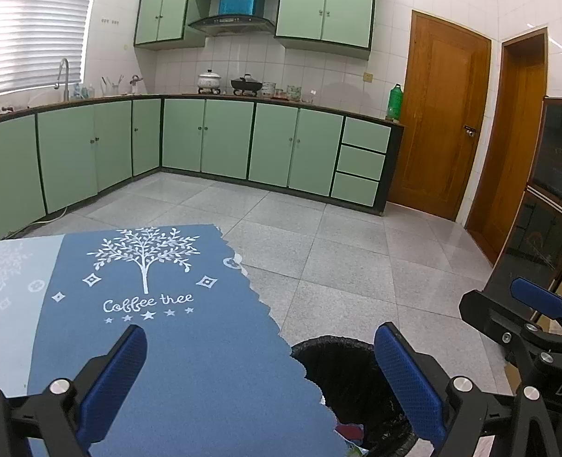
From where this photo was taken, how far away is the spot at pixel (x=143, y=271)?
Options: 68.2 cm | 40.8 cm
40.8 cm
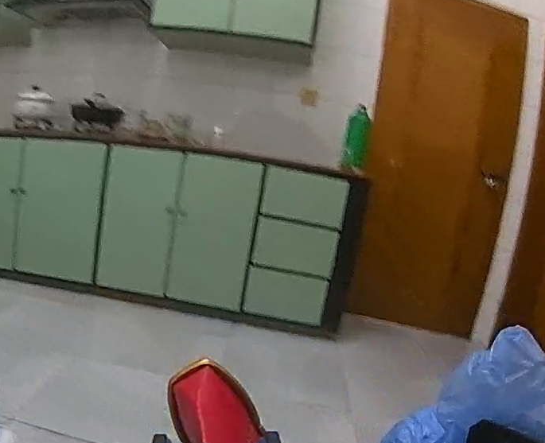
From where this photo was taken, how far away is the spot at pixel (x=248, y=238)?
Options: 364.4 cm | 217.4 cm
217.4 cm
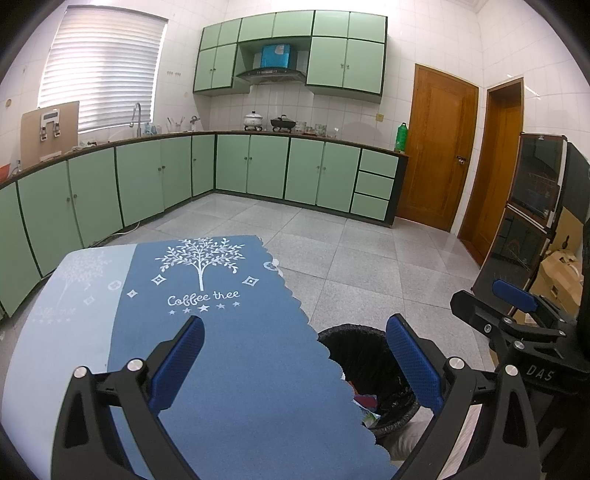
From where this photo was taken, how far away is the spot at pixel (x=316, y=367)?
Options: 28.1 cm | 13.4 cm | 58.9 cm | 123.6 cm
28.1 cm
